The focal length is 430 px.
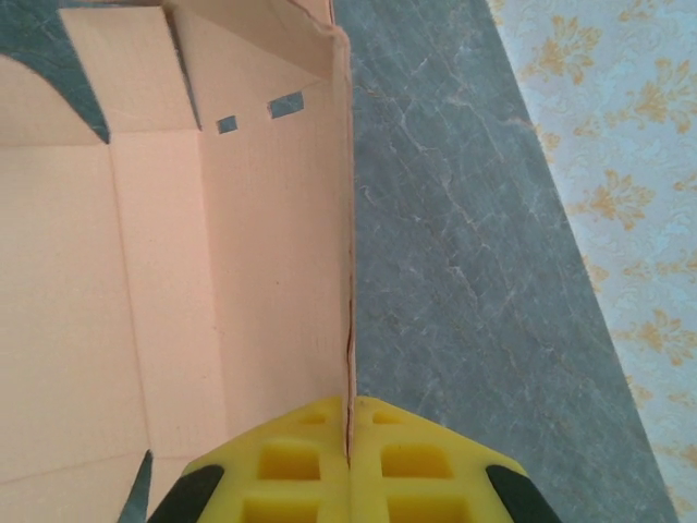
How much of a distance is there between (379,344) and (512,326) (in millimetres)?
132

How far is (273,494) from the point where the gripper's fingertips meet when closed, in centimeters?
3.6

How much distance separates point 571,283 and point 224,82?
0.364m

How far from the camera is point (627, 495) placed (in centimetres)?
41.2

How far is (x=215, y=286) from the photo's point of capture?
194mm

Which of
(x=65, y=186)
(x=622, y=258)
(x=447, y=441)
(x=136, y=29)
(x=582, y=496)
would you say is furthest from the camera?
(x=622, y=258)

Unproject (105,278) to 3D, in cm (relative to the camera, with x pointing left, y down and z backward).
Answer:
(10.8, 0.9, -18.4)

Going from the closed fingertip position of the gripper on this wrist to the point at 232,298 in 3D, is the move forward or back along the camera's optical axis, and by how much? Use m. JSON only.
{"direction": "forward", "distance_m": 0.093}

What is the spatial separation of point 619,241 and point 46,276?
445 millimetres

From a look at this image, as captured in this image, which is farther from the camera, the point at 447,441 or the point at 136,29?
the point at 136,29

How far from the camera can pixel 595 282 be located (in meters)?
0.426

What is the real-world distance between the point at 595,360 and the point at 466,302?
17.6 cm

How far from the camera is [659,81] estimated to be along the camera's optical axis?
12.93 inches

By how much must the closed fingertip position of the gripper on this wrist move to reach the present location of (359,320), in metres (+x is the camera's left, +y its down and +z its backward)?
(-0.004, 0.006, -0.189)

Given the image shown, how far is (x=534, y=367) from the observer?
0.363 meters

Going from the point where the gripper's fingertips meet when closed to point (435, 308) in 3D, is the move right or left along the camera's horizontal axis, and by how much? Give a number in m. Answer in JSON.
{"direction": "right", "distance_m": 0.060}

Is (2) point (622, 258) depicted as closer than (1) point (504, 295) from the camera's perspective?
No

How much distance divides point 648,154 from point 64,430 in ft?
1.455

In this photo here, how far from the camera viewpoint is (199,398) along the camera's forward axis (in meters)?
0.201

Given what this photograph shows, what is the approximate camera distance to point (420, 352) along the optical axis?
0.305 m

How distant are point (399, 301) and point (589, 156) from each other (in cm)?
24.3

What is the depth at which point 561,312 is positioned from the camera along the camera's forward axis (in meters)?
0.388

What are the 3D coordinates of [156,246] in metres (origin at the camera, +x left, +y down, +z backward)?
(0.087, -0.005, -0.188)

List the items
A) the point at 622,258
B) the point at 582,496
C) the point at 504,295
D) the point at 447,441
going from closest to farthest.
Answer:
the point at 447,441 < the point at 504,295 < the point at 582,496 < the point at 622,258

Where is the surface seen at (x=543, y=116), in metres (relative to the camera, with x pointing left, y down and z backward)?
(-0.182, -0.135, -0.404)

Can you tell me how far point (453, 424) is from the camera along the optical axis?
1.027 ft

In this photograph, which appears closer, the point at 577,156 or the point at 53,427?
the point at 53,427
